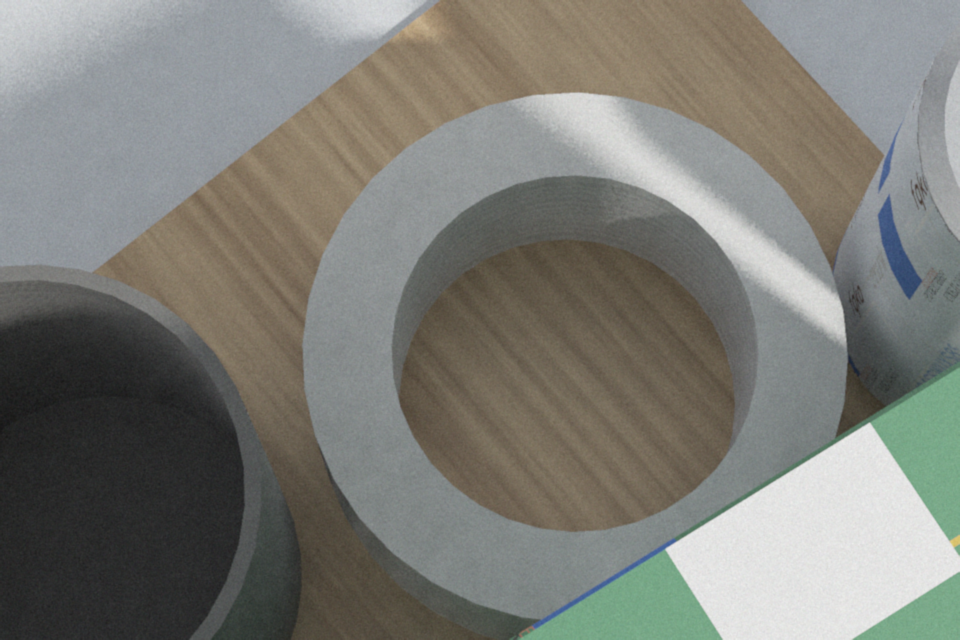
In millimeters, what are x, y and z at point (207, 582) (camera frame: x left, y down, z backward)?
(60, 58, -534)

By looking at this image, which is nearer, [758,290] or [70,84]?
[758,290]

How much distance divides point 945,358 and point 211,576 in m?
0.17

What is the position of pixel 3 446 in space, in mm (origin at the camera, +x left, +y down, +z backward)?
(106, 28, -542)

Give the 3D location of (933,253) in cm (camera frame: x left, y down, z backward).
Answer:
(-8.4, -1.2, -45.1)

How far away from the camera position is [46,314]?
473mm

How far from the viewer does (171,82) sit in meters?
0.57

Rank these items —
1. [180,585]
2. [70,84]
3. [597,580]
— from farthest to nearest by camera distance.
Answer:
[70,84] → [180,585] → [597,580]

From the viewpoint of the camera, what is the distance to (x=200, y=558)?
535mm

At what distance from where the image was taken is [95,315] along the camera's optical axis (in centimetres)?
47.1

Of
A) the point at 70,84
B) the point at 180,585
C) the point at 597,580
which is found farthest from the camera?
the point at 70,84

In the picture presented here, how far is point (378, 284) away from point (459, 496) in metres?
0.05

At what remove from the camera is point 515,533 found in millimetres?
492

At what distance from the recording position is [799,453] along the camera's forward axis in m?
0.50

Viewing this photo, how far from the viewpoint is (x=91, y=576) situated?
53.4cm

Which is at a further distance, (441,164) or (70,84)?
(70,84)

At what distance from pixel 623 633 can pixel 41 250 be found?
256 mm

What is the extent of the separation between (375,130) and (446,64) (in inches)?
0.91

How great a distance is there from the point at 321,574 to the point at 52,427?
0.07m

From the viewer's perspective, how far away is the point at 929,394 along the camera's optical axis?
1.152ft

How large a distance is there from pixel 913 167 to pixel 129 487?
19.5cm

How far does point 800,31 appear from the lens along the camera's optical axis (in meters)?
0.57

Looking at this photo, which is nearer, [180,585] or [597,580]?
[597,580]
